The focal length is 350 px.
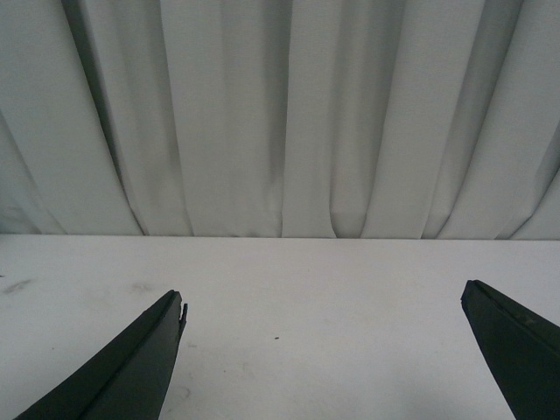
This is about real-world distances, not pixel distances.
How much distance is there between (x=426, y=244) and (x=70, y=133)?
0.554 m

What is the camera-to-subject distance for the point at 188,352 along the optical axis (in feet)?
1.287

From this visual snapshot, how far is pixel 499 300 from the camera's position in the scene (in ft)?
0.288

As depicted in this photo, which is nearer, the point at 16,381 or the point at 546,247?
the point at 16,381

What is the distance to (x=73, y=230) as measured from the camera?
1.912ft

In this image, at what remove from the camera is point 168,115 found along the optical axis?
45.4cm

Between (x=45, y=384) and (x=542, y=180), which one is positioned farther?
(x=542, y=180)

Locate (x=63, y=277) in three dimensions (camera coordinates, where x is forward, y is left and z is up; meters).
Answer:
(0.504, 0.317, -0.093)

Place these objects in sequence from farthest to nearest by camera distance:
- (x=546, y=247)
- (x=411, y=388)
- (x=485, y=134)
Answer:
1. (x=546, y=247)
2. (x=485, y=134)
3. (x=411, y=388)

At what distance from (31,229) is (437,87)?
26.07 inches

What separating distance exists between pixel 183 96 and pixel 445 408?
0.442 metres

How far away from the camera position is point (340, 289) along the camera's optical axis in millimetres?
482

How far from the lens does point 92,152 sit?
48.1 cm

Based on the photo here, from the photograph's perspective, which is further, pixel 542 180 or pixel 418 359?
pixel 542 180

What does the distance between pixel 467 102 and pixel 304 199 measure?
24.9 cm

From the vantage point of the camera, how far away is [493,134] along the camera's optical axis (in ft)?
1.480

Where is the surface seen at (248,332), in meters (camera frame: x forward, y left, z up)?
(0.419, 0.039, -0.142)

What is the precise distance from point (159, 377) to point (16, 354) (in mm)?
429

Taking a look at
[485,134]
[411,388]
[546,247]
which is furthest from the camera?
[546,247]

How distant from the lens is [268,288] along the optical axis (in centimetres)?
48.4

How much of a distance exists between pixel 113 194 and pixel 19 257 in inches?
7.31

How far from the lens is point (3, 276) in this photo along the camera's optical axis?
508 mm

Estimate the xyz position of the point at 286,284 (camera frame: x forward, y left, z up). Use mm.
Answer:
(491, -9, -99)
